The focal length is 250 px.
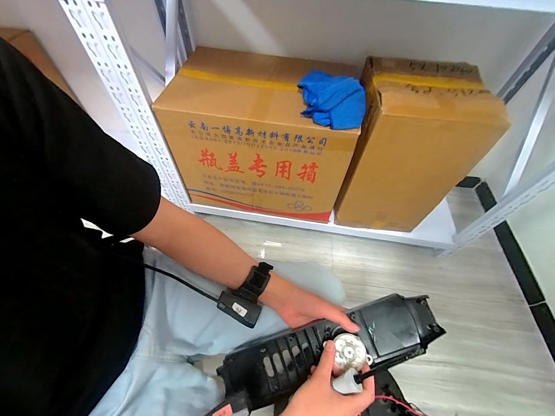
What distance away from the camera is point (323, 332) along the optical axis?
0.420 meters

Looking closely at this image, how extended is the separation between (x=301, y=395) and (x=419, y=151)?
0.672m

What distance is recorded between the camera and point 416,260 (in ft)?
3.533

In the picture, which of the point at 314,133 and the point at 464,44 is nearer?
the point at 314,133

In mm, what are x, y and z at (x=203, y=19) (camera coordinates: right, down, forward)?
(-259, -666, 863)

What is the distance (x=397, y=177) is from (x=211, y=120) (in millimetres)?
605

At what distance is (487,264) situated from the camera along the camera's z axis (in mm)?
1105

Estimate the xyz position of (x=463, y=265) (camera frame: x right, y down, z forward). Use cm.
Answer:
(83.7, 25.9, 110.6)

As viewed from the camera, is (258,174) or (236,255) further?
(258,174)

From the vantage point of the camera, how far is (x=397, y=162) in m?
0.751

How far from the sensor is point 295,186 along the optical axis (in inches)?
33.62

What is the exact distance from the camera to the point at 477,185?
4.333ft

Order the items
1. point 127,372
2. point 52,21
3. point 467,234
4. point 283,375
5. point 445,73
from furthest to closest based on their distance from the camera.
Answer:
point 467,234 → point 445,73 → point 52,21 → point 283,375 → point 127,372

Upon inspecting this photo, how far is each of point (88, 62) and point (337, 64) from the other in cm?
76.5

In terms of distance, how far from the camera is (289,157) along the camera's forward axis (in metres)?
0.749

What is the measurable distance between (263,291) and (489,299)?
1129 mm

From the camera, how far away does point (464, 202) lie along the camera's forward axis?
1333 mm

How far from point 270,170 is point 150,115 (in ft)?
1.261

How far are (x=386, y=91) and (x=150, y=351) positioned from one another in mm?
728

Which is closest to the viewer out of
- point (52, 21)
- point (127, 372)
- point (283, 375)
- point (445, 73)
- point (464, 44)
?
point (127, 372)

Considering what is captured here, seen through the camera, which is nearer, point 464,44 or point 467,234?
point 464,44

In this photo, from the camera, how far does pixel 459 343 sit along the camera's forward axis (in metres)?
0.931

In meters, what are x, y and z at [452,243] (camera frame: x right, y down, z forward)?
(0.715, 0.144, 1.001)
